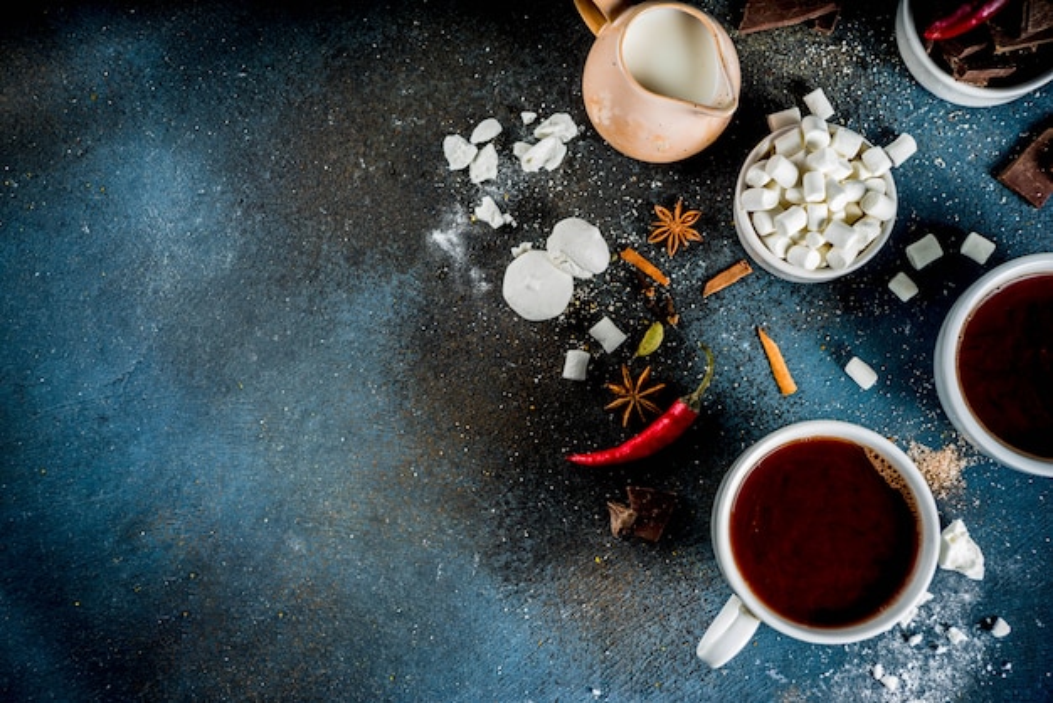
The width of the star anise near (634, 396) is 2.8 cm.
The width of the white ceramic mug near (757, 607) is 8.6 cm.
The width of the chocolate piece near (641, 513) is 2.4 cm.
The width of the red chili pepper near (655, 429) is 1.2 cm.
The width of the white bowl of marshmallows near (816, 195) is 6.4 cm.
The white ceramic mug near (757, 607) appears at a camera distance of 40.0 cm.
